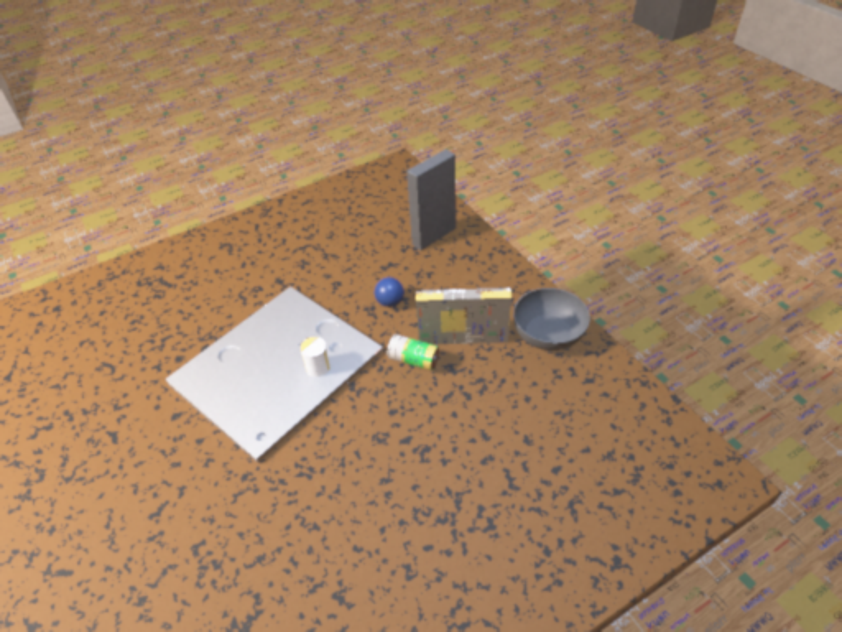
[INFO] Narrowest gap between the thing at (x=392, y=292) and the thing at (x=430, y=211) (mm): 96
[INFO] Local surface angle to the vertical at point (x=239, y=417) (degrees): 90
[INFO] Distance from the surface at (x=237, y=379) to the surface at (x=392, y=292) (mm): 238
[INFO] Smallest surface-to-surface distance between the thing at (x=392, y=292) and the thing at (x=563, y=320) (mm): 158
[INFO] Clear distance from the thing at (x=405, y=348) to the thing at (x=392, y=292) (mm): 61
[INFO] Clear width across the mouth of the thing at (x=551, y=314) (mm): 97
